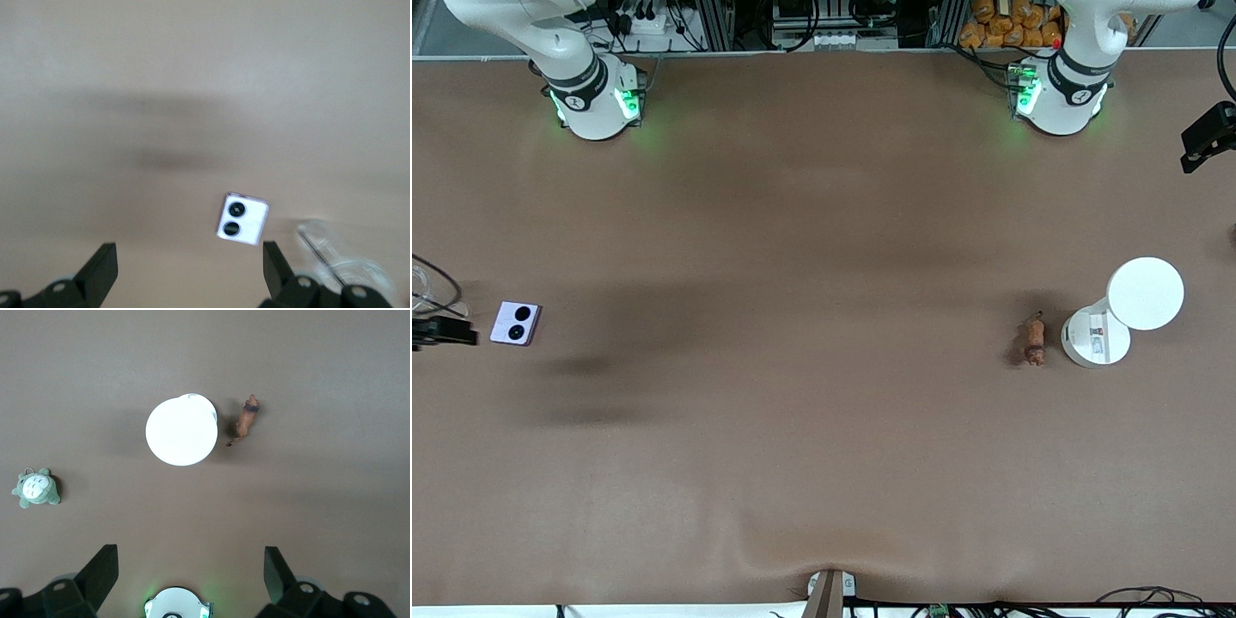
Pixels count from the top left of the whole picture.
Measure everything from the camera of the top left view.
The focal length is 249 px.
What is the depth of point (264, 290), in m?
0.49
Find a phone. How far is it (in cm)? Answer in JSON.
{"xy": [242, 219], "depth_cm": 44.7}
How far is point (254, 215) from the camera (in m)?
0.44
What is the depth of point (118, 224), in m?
0.48
